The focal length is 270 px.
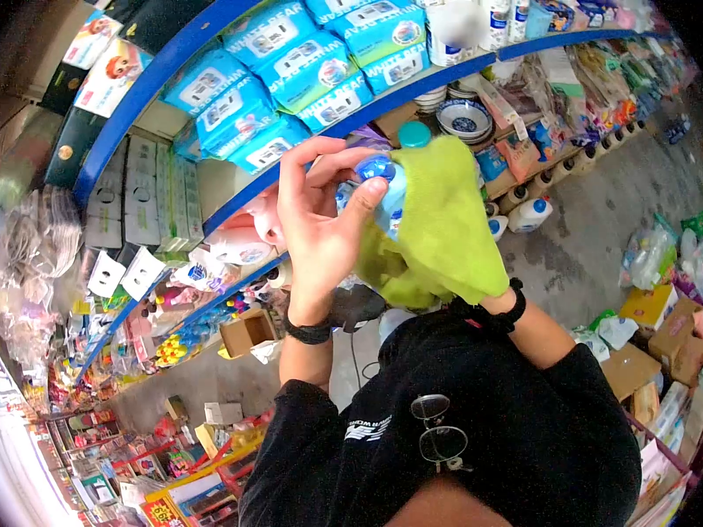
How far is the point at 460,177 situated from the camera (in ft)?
0.688

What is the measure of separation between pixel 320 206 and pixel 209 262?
0.851m

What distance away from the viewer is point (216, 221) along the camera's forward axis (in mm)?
615

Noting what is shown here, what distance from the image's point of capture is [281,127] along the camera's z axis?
49.8 centimetres

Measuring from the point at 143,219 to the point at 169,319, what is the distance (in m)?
0.857

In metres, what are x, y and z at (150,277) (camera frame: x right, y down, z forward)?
(-0.448, 0.025, 0.478)

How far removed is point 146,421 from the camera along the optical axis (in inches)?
80.96

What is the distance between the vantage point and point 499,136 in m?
0.746

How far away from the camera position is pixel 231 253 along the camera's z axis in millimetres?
908

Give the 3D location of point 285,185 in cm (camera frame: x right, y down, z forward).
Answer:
(-4.7, -5.6, 18.3)

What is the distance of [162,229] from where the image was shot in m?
0.504

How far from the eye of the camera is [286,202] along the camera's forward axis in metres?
0.188

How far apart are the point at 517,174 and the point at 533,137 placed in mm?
232

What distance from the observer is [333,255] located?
19.8cm

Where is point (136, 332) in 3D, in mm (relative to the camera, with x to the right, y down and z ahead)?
(-1062, 331, 987)
